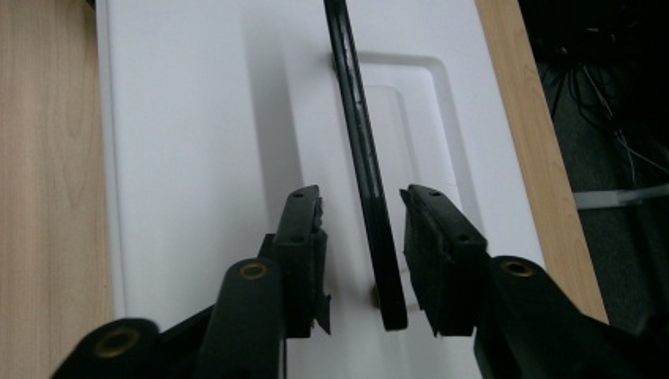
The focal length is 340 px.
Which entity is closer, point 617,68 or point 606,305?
point 606,305

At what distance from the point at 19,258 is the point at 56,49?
143 mm

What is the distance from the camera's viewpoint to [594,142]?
4.737 ft

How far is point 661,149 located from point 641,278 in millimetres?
641

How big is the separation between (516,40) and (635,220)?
147.6 cm

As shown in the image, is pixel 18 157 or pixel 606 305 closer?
pixel 18 157

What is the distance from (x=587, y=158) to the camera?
1.411m

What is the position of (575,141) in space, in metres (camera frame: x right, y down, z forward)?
(1.002, -0.204, 1.407)

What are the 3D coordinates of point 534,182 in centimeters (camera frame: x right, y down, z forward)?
(22.6, -0.9, 38.3)

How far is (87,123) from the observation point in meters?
0.237

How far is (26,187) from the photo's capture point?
8.53 inches

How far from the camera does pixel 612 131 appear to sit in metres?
1.469

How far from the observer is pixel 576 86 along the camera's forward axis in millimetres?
1481

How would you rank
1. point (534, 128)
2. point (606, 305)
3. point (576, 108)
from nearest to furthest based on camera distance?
point (534, 128), point (606, 305), point (576, 108)

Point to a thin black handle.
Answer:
(358, 142)

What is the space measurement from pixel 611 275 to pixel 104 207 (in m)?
1.668

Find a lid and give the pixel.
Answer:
(196,119)

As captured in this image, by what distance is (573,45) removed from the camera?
134.5 centimetres

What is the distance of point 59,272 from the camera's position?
0.705 ft
